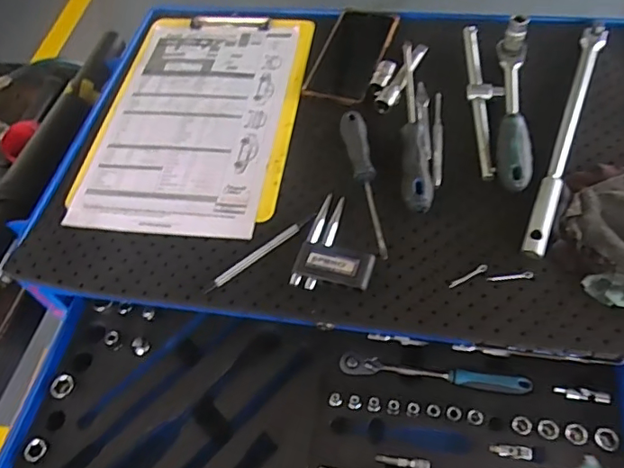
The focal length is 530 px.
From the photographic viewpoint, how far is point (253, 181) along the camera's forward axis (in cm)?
59.0

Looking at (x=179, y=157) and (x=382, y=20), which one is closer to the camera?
(x=179, y=157)

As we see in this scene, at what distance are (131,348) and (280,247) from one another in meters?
0.200

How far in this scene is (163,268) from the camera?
1.783ft

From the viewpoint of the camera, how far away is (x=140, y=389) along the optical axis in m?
0.558

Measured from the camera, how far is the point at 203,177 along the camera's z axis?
0.597m

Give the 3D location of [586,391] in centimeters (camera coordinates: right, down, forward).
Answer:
(26.9, 15.5, 51.6)

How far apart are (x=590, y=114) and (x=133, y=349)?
22.71 inches

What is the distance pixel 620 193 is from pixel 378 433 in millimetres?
340

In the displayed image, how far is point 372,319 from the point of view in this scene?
1.621ft

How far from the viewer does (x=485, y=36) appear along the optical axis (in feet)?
2.200

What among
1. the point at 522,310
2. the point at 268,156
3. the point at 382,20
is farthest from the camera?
the point at 382,20

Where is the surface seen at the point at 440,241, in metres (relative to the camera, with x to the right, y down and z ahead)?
(0.129, 0.008, 0.532)

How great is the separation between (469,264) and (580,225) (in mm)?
114

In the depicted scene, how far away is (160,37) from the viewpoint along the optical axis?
743 millimetres

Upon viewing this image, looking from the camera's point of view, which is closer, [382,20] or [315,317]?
[315,317]

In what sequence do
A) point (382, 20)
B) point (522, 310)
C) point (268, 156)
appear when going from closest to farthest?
1. point (522, 310)
2. point (268, 156)
3. point (382, 20)

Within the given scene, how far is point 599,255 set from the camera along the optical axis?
0.488m

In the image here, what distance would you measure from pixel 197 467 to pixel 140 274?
0.642ft

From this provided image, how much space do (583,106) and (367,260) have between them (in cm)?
32.1

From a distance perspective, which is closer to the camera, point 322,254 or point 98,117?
point 322,254

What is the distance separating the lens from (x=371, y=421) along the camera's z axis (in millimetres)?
524

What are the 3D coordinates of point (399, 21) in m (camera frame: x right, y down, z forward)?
(0.116, -0.283, 0.707)
